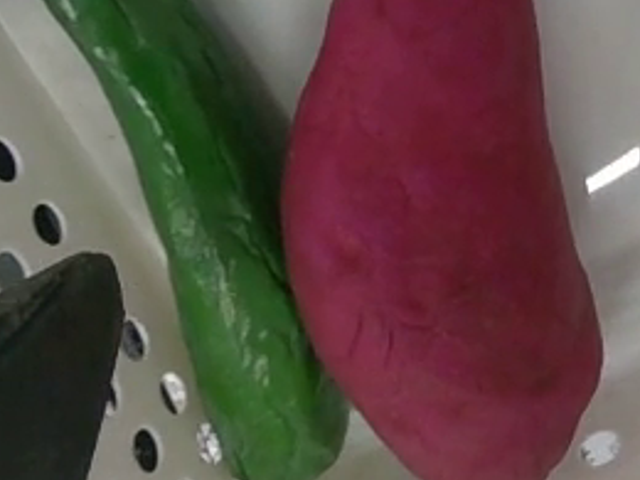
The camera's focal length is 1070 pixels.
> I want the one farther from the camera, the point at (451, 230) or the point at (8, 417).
the point at (451, 230)
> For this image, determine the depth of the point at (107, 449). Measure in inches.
8.0 inches
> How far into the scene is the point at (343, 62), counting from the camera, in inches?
6.6 inches
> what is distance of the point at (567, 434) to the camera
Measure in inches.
7.4 inches
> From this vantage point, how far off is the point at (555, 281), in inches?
6.8 inches
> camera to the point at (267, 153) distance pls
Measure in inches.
7.9 inches
